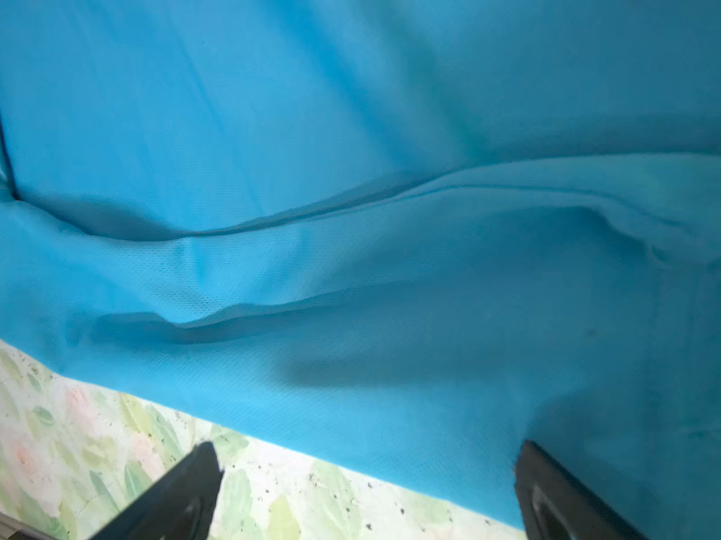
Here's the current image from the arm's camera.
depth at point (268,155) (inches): 5
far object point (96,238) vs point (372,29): point (96,238)
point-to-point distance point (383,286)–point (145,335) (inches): 5
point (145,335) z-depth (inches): 6
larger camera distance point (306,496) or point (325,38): point (306,496)
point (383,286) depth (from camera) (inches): 4
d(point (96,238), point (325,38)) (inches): 6
